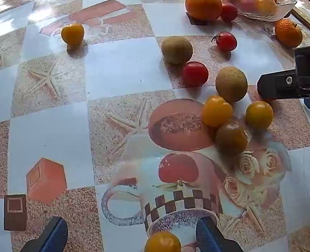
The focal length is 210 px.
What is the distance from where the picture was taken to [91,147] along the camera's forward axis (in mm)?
137

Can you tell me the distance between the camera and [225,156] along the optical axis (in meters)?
0.143

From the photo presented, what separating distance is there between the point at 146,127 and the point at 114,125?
22 mm

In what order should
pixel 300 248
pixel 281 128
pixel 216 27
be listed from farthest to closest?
pixel 216 27
pixel 281 128
pixel 300 248

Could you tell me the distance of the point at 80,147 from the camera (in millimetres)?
137

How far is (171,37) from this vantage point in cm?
16.3

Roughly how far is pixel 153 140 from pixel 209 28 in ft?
0.469

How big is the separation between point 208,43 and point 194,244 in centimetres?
17.6

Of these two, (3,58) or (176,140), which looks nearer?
(176,140)

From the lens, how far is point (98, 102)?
0.153 metres

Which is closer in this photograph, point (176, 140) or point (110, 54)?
point (176, 140)

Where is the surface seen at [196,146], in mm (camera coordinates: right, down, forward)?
(29, 14, 144)

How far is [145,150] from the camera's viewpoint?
140 mm

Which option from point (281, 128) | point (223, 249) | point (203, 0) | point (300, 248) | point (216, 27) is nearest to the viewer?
point (223, 249)

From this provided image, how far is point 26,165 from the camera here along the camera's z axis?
0.127 m

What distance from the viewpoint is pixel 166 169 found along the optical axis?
135 millimetres

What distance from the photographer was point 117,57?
174 millimetres

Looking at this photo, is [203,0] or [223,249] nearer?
[223,249]

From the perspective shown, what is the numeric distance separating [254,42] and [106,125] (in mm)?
182

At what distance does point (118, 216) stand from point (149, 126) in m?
0.064

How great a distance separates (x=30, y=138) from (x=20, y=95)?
0.045 meters

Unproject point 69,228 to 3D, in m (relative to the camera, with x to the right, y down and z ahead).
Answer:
(-0.053, 0.062, 0.113)

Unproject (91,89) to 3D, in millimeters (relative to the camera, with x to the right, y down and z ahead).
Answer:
(-48, -29, 158)
